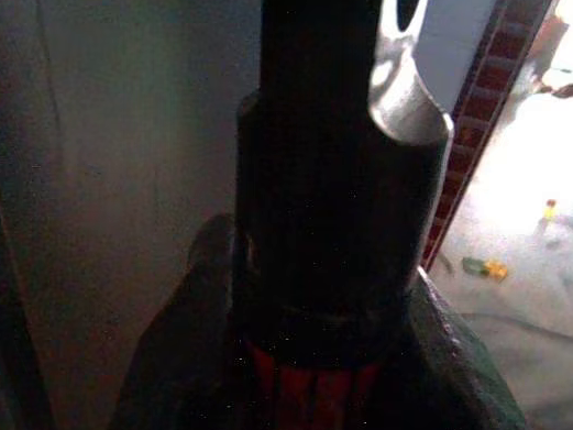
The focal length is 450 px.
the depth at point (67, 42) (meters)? 0.281 meters
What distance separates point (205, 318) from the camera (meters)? 0.063 meters
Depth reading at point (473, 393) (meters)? 0.057 meters
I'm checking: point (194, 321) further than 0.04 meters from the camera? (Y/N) Y
